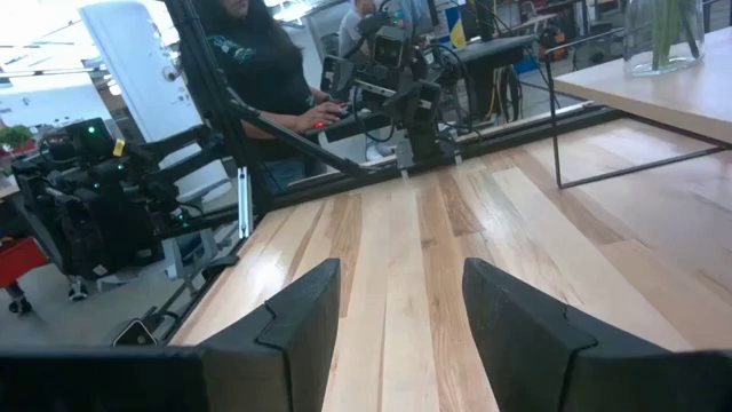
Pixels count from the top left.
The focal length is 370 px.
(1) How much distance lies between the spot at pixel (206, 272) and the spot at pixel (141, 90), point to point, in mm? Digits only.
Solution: 4130
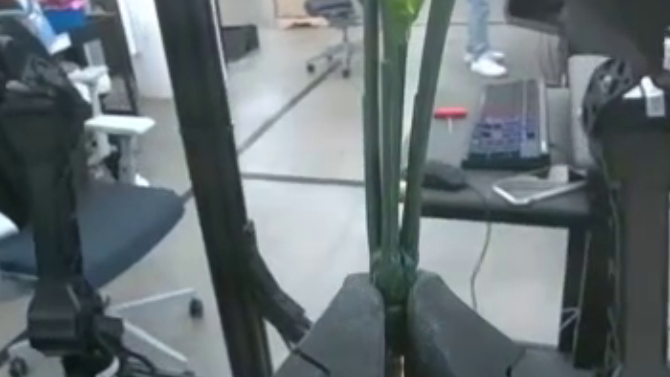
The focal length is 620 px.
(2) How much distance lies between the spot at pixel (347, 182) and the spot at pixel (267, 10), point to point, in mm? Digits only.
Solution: 3087
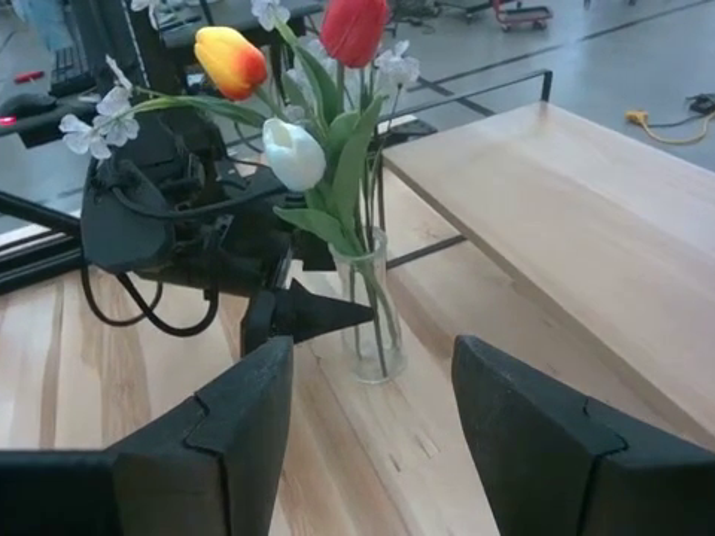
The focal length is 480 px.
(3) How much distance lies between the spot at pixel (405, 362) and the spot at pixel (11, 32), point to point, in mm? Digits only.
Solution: 5942
